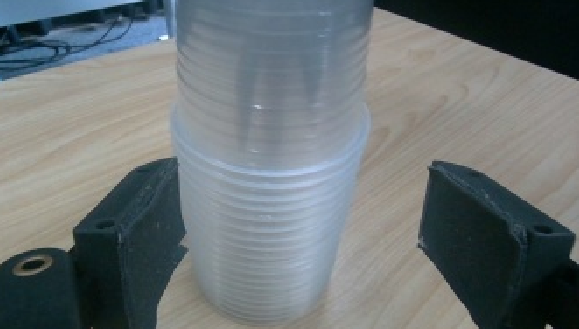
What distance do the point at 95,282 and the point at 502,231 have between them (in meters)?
0.078

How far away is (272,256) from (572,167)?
25.4 cm

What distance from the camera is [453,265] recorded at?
0.090 metres

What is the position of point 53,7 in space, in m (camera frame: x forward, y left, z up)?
(1.346, 0.871, 0.578)

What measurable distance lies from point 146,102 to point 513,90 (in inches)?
13.02

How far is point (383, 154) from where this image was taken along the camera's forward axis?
27.4 centimetres

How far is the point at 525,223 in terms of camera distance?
0.074 metres

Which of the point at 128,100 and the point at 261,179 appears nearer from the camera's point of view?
the point at 261,179

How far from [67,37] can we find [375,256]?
2023 millimetres

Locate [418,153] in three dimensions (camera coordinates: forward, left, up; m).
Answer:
(0.278, -0.092, 0.008)

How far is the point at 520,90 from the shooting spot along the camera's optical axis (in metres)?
0.365

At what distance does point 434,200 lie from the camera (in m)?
0.098

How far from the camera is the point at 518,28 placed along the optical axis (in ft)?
3.493

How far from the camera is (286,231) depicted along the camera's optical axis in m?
0.129

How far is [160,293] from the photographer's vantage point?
0.083 meters

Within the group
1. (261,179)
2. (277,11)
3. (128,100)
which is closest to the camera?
(277,11)

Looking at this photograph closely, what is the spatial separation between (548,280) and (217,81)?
0.086 meters

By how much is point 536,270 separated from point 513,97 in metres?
0.333

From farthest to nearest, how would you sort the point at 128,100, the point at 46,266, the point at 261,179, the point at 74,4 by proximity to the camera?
the point at 74,4 > the point at 128,100 > the point at 261,179 > the point at 46,266

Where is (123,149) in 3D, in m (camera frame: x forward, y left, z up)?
(0.258, 0.116, 0.010)

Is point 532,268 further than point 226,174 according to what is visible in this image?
No

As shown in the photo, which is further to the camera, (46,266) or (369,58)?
(369,58)

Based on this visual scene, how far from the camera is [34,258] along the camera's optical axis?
0.064 m
